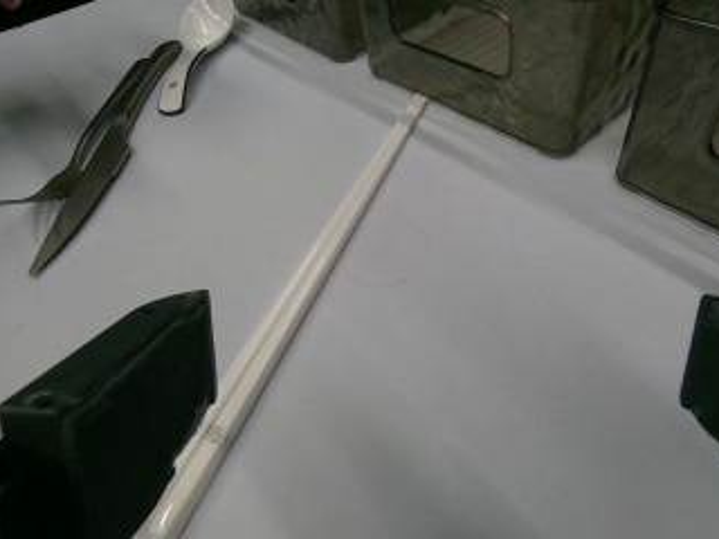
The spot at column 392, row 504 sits 14.8 cm from the camera.
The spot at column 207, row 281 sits 22.3 cm from the camera.
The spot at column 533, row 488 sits 14.2 cm from the camera.
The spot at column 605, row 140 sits 23.2 cm from the camera.
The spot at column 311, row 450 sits 16.5 cm from the camera.
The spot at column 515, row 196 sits 22.0 cm from the camera.
